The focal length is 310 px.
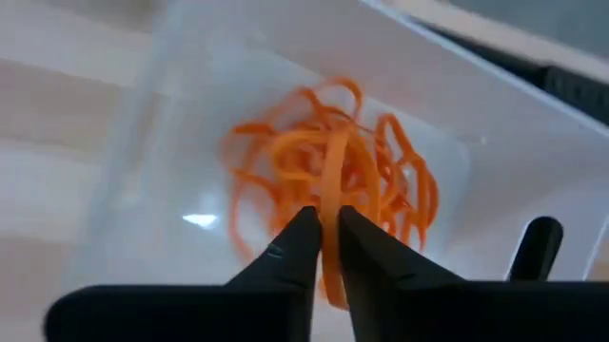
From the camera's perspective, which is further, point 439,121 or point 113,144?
point 439,121

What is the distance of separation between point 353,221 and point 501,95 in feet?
0.315

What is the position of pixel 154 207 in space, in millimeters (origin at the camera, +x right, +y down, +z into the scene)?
(-82, 21, 172)

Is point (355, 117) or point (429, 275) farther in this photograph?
point (355, 117)

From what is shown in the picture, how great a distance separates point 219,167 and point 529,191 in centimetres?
17.2

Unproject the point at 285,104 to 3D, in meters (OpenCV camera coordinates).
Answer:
(-0.009, -0.037, 0.178)

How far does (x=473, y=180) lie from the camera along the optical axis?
204 mm

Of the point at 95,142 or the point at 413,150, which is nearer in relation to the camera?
the point at 95,142

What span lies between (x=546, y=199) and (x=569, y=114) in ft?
0.169

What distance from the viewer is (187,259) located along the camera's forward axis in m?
0.178

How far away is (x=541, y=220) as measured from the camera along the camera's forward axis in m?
0.161

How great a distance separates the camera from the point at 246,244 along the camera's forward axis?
7.14 inches

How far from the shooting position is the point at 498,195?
18.6 cm

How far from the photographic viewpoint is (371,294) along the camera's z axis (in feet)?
0.235

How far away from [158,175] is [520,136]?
0.636ft

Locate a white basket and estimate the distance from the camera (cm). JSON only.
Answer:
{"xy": [191, 142], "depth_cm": 17.2}

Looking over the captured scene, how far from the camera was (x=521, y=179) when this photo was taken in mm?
172

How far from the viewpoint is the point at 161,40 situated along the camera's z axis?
165mm
